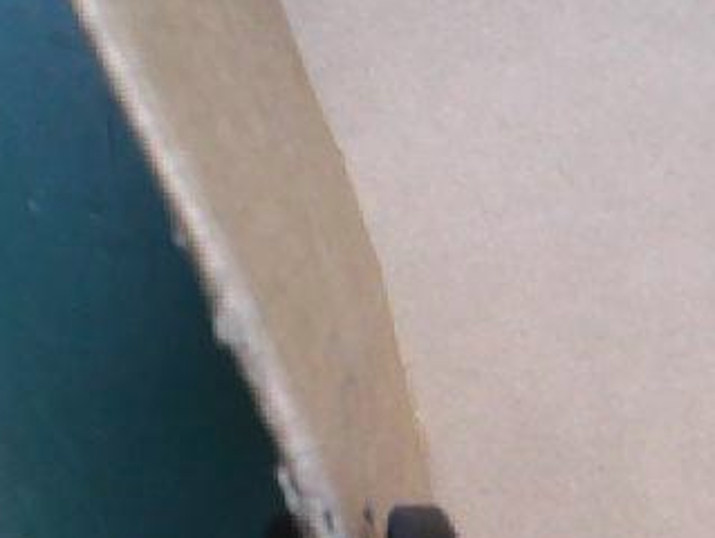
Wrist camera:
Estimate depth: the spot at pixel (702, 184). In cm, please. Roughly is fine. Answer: 20 cm
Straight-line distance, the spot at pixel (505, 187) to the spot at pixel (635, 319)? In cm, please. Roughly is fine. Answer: 3 cm
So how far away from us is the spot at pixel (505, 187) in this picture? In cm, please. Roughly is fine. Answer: 20 cm
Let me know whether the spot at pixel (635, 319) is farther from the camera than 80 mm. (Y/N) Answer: Y
